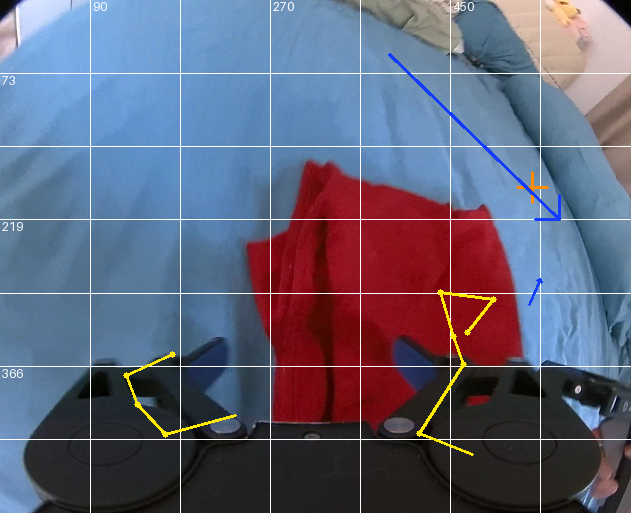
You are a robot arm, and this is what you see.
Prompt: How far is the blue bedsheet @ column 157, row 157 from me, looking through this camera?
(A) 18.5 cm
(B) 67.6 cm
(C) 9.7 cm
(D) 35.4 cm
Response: (A)

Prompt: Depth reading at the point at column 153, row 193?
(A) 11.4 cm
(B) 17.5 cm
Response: (B)

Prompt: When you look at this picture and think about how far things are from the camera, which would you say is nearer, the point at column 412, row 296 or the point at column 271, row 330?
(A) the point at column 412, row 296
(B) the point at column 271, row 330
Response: (B)

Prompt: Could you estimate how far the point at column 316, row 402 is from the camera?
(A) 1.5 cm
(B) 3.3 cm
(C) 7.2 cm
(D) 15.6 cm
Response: (D)

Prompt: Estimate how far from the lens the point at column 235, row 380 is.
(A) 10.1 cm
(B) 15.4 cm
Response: (B)

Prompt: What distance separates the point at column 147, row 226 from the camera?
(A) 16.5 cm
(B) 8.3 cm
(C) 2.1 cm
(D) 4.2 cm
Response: (A)

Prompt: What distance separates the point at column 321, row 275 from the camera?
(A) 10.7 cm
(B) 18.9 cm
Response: (B)

